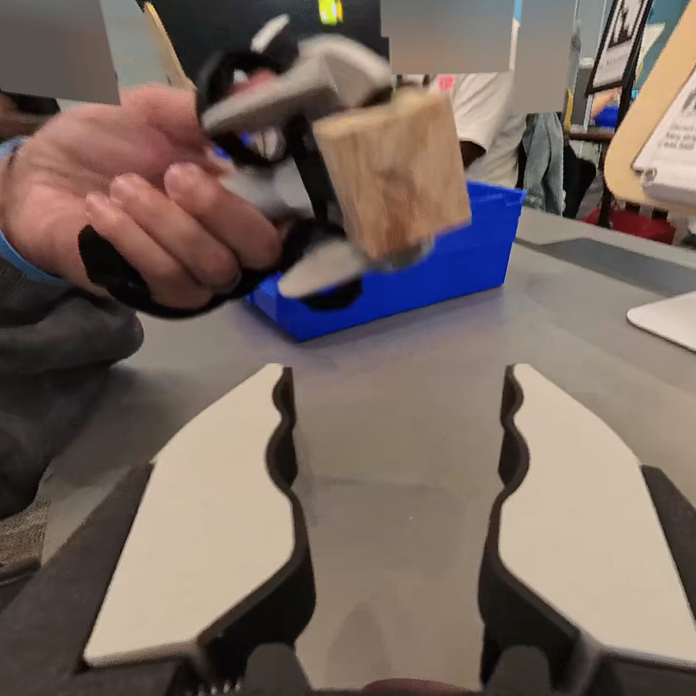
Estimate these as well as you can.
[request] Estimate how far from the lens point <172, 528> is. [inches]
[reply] Its depth is about 3.1 in.
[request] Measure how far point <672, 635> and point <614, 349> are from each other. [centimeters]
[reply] My estimate is 39.9 cm.
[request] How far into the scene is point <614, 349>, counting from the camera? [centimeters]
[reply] 39.9 cm or so.
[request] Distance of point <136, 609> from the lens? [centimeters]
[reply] 6.5 cm, roughly.
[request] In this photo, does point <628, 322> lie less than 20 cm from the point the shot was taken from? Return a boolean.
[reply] false
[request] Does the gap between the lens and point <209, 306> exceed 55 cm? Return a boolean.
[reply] false
